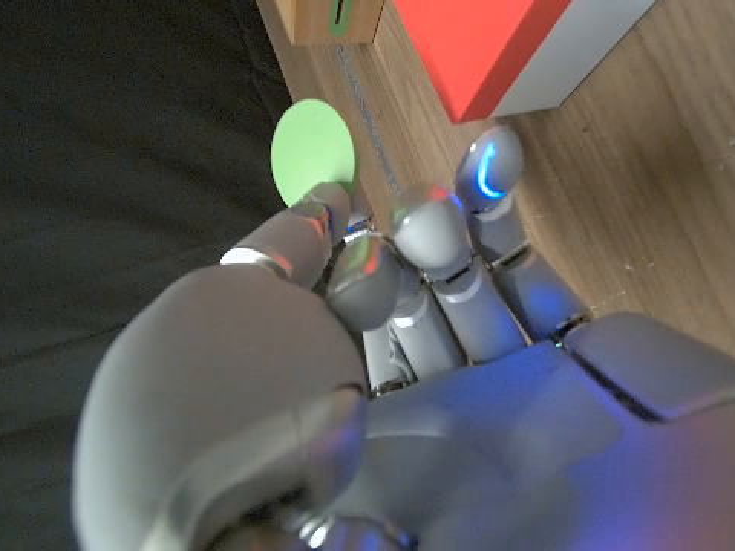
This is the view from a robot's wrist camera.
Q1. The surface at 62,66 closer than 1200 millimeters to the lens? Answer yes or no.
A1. Yes.

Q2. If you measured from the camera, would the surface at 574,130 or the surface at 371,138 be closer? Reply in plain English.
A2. The surface at 574,130.

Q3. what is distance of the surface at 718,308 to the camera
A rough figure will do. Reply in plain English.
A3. That's 149 millimeters.

